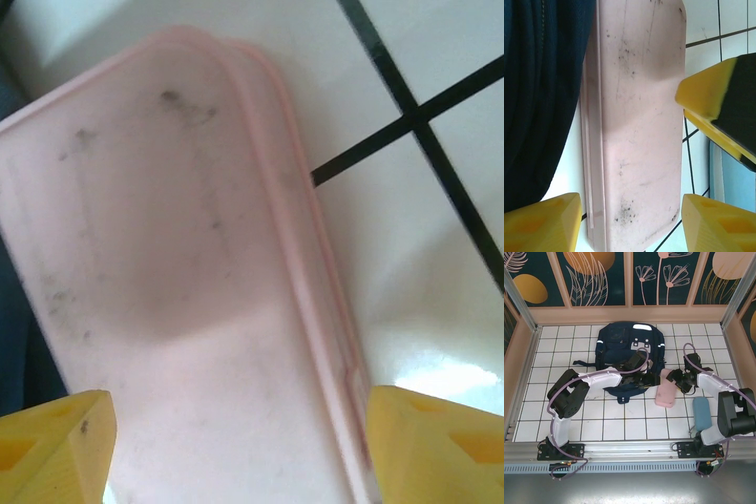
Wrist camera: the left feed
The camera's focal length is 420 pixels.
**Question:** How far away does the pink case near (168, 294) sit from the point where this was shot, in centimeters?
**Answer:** 10.0 centimeters

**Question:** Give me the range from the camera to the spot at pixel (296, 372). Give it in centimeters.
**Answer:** 9.2 centimeters

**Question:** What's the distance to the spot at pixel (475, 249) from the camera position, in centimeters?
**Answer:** 9.7 centimeters

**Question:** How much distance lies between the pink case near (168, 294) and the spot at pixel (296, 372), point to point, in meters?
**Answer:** 0.035 meters

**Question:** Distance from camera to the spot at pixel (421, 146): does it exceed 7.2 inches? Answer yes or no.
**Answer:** No

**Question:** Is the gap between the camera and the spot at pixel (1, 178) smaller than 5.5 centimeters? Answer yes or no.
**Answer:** No

